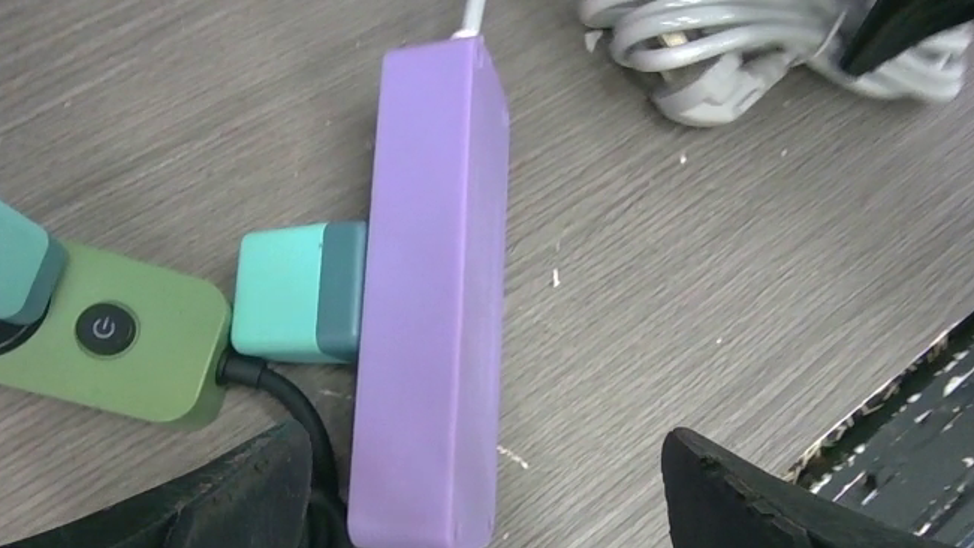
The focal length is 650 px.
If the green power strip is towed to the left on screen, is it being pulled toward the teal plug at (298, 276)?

no

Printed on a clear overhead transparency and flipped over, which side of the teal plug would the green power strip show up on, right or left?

right

